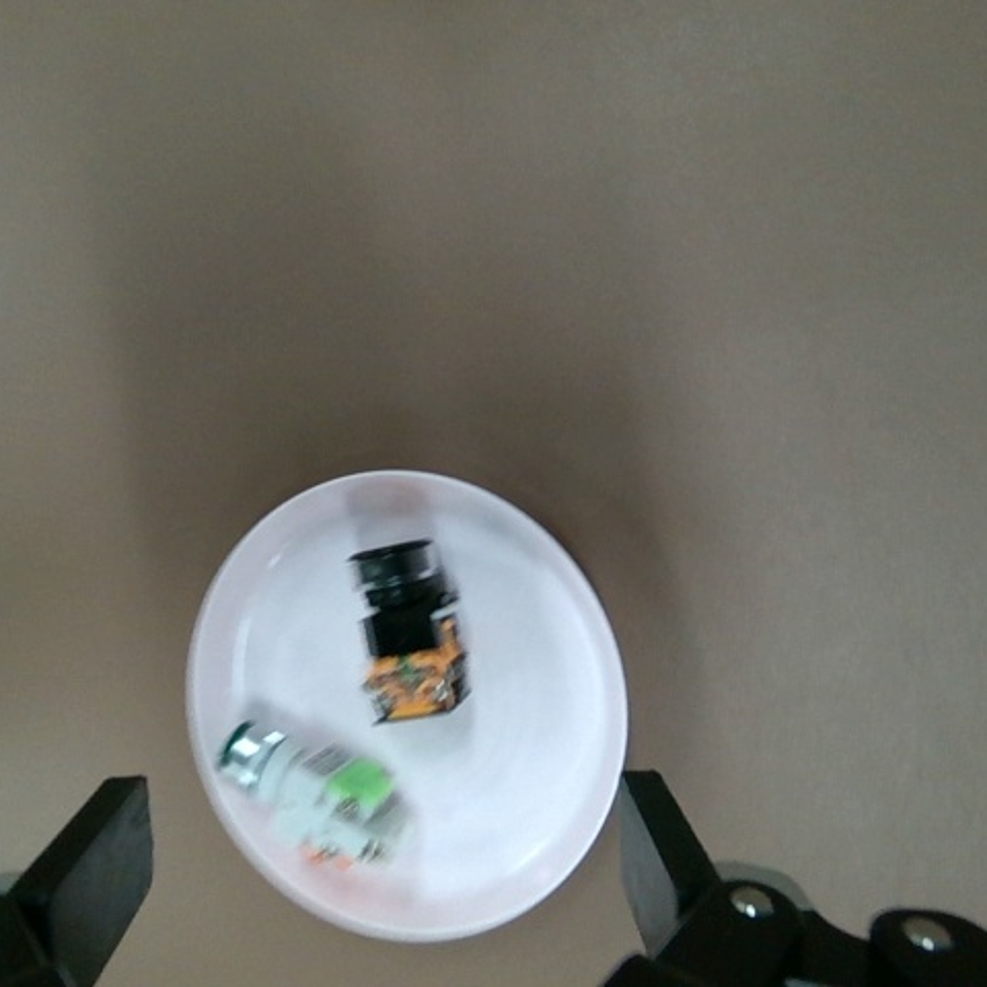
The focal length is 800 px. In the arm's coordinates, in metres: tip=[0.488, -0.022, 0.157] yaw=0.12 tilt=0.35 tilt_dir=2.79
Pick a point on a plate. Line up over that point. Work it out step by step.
Plate: pixel (506, 780)
Where the gripper would land: (530, 662)
Error right in the image ~ -0.010 m
Error up in the image ~ -0.047 m
Image right, in the arm's axes = (cos(yaw), sin(yaw)) = (cos(0.12), sin(0.12)) = (0.993, 0.120)
Image up, in the arm's axes = (-sin(yaw), cos(yaw)) = (-0.120, 0.993)
Move = error right * image right + error up * image up = -0.010 * (0.993, 0.120) + (-0.047) * (-0.120, 0.993) = (-0.004, -0.048) m
Target = tip + move = (0.488, -0.022) + (-0.004, -0.048) = (0.484, -0.070) m
Length of the move = sqrt((-0.004)**2 + (-0.048)**2) = 0.048 m
Lined up already (within 0.02 m)? 0.048 >= 0.02, so no
